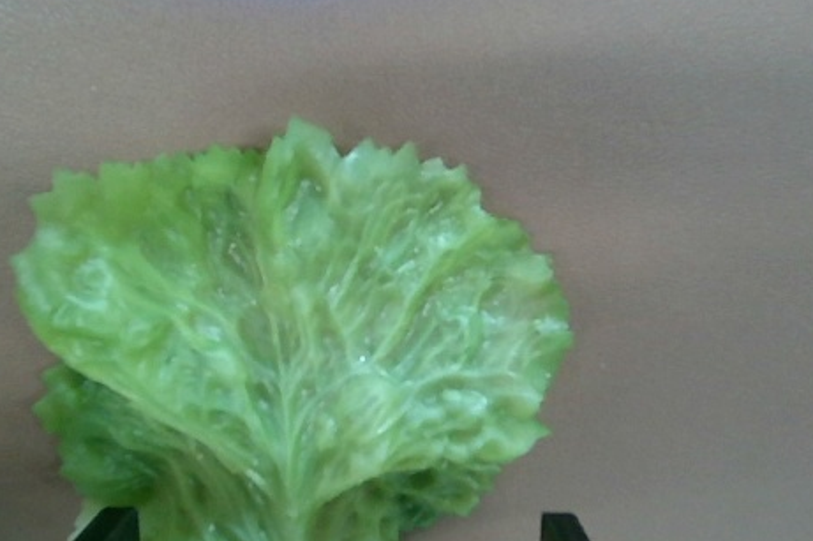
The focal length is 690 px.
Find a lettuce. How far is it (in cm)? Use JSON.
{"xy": [309, 346], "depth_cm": 14.0}
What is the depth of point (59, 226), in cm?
12.2
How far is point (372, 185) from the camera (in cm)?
13.8
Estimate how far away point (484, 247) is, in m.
0.15
